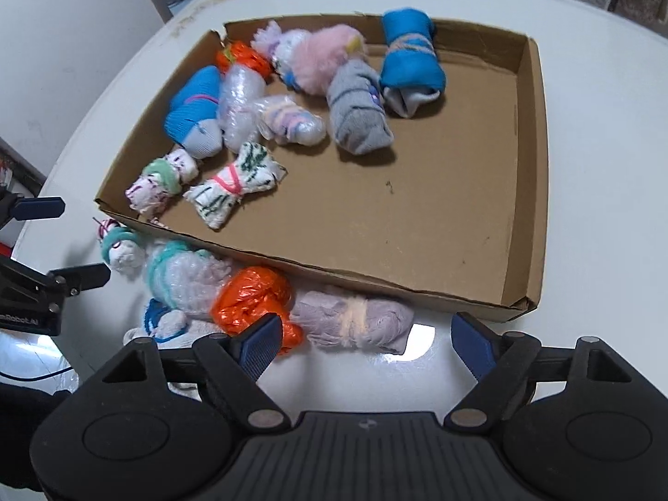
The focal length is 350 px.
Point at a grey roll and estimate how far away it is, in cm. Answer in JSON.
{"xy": [357, 113], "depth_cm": 20.7}
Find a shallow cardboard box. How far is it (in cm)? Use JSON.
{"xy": [535, 183], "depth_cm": 17.3}
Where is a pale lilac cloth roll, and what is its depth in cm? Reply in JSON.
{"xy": [355, 316], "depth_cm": 17.6}
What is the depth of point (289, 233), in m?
0.225
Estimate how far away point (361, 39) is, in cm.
22.0
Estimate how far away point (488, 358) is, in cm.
9.2
